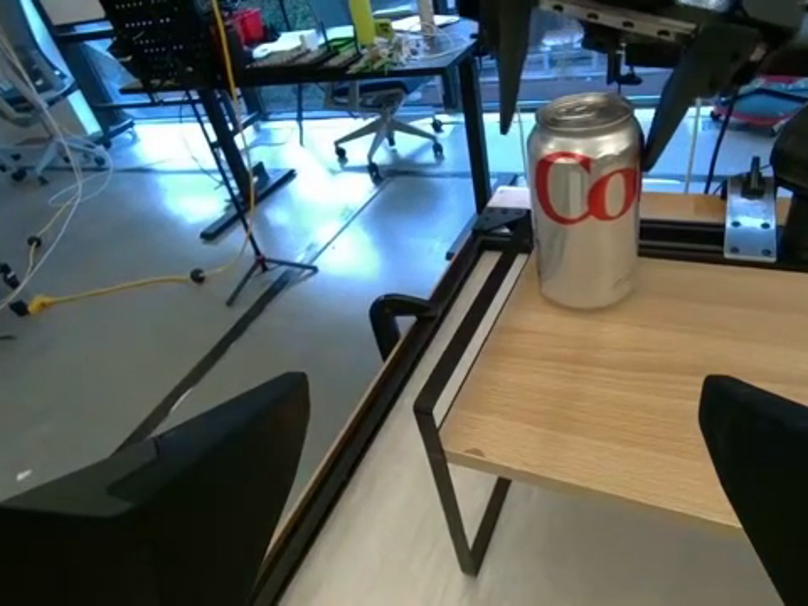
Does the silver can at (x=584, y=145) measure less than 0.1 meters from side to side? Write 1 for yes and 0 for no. 1
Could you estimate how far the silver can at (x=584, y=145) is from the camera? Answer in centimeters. Close to 28.6 centimeters.
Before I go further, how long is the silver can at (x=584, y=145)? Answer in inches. It's 5.0 inches long.
